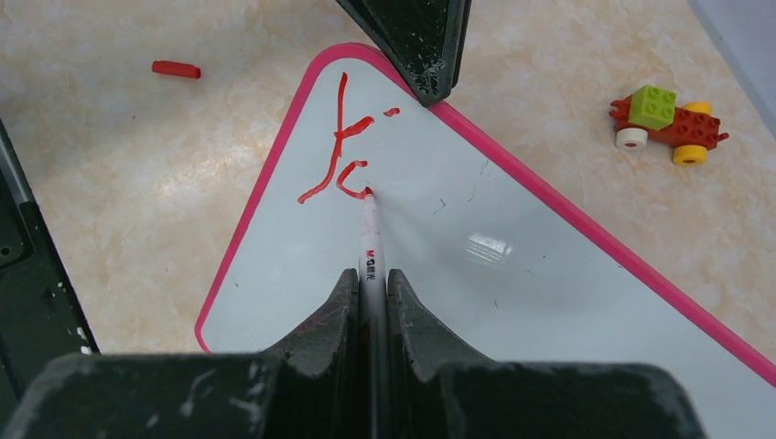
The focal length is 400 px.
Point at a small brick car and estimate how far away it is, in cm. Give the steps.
Location: (665, 122)
Edge pixels: (612, 110), (721, 141)
Size in pixels = √((721 - 612)² + (141 - 110)²) = 113 px
Real size ≈ 10.9 cm
Distance = focal length · real size / size in pixels = 400 · 10.9 / 113 = 38.6 cm
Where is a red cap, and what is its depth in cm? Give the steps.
Location: (176, 69)
Edge pixels: (151, 65), (201, 72)
Size in pixels = √((201 - 151)² + (72 - 65)²) = 50 px
Real size ≈ 4.6 cm
Distance = focal length · real size / size in pixels = 400 · 4.6 / 50 = 36.8 cm
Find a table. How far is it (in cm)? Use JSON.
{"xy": [110, 184], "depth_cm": 36.4}
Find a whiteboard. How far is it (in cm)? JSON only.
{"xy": [512, 302], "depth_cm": 18.7}
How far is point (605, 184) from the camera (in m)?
0.406
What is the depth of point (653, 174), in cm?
41.3
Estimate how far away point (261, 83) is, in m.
0.391
